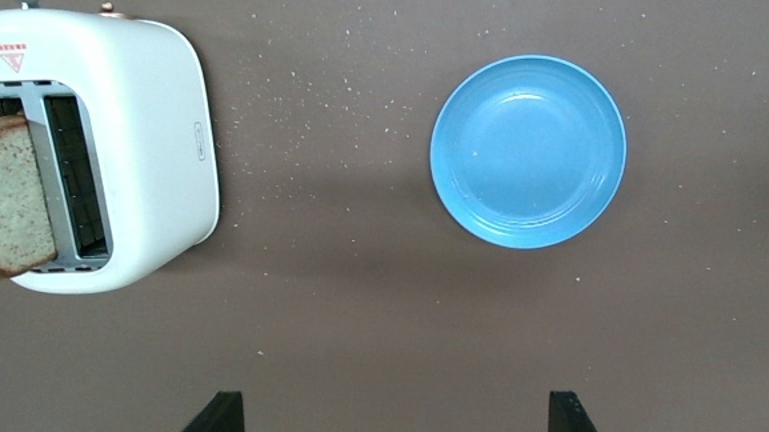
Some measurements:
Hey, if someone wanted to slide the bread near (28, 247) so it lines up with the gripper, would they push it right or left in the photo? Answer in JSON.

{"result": "right"}

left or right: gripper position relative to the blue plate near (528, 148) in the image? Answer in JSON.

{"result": "left"}

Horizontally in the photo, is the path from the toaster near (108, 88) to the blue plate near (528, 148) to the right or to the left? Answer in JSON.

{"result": "right"}

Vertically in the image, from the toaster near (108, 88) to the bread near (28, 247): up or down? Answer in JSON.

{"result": "down"}

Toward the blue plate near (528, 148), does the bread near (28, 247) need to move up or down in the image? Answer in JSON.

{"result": "up"}

